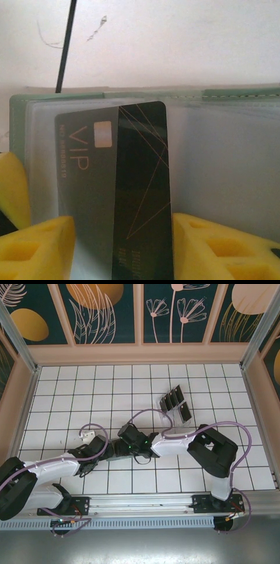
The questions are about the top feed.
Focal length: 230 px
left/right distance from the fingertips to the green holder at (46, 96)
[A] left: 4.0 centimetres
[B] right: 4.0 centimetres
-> A
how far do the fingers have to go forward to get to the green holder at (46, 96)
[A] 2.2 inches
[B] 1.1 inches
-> A
